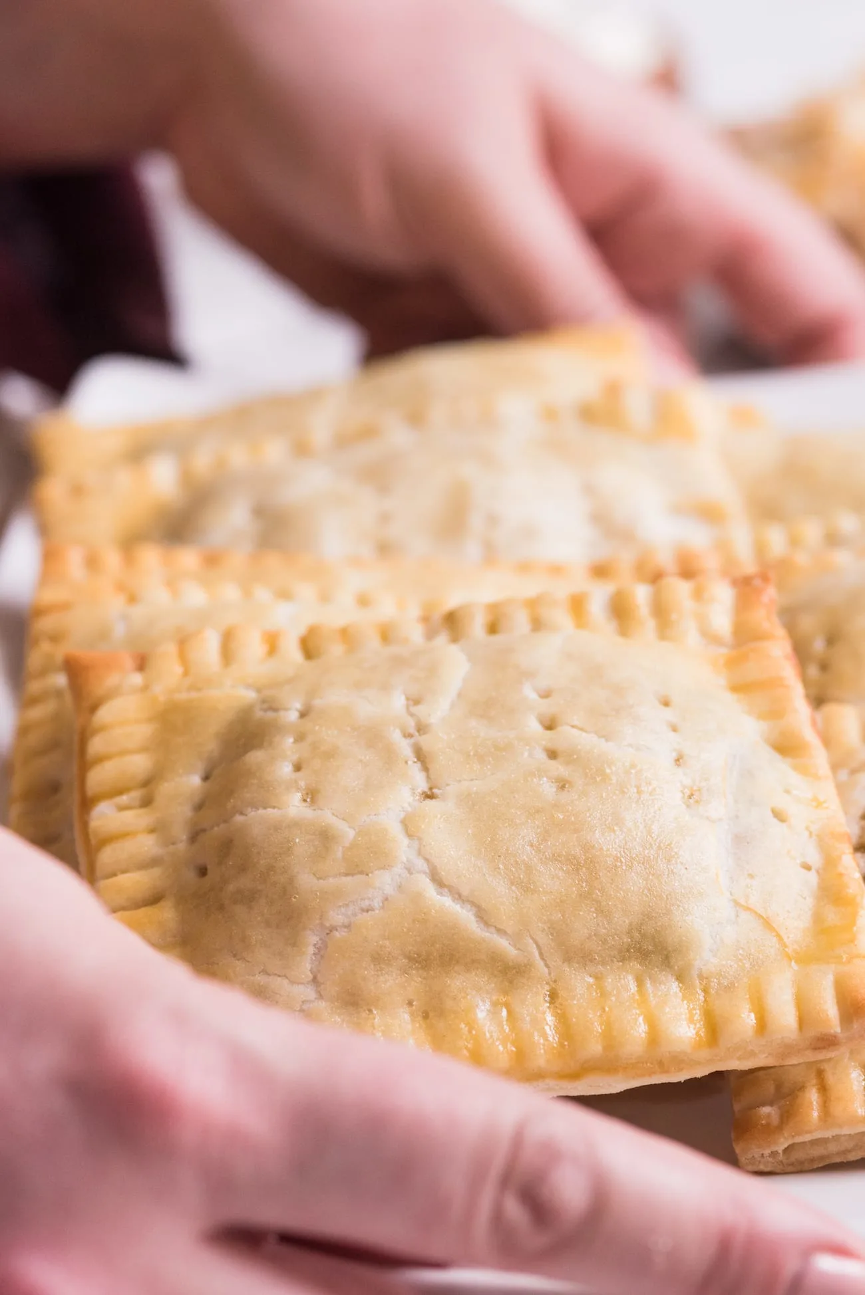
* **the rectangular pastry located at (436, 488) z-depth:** 280 millimetres
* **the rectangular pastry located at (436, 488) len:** 105 millimetres
